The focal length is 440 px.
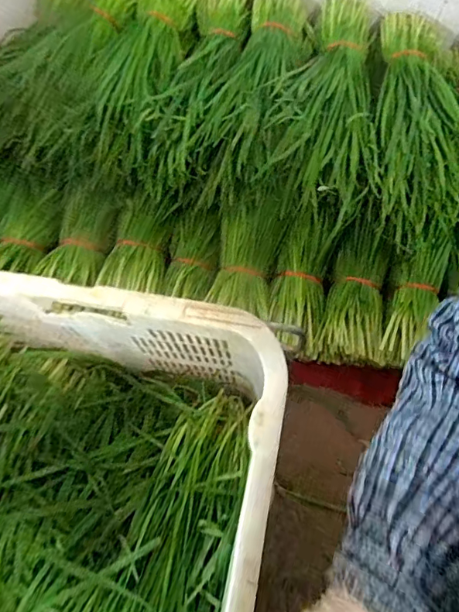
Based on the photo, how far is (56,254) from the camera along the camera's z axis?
0.817 metres

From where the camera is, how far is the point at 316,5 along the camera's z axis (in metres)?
0.894

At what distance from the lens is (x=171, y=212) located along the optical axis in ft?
2.675

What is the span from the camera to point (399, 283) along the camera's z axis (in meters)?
0.764

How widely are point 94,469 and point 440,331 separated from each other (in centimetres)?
50.1

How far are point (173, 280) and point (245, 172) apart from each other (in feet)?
0.752

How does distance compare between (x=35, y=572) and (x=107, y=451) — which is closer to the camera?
(x=35, y=572)

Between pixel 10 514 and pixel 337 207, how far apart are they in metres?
0.613

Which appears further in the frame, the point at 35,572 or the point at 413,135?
the point at 413,135

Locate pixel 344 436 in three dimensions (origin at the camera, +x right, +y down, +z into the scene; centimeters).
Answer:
(20.8, 21.9, 80.7)

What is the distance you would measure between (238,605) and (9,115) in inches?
33.98

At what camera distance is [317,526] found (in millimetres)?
751

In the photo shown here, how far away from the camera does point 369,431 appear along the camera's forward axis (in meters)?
0.800

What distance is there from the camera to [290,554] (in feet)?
2.383

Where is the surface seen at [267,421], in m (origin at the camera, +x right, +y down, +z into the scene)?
(0.041, 0.104, 0.447)

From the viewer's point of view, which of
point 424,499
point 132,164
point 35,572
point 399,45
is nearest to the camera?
point 424,499

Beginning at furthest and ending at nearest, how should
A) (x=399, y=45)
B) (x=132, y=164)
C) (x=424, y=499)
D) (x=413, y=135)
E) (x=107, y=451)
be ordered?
1. (x=399, y=45)
2. (x=132, y=164)
3. (x=413, y=135)
4. (x=107, y=451)
5. (x=424, y=499)

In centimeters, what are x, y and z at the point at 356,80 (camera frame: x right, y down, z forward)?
(25.2, -44.9, 78.2)

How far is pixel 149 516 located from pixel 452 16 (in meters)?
1.090

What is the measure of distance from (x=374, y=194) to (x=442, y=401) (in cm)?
56.2

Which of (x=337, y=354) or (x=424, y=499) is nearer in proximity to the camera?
(x=424, y=499)

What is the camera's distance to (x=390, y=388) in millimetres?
755

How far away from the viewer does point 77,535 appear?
1.998 ft
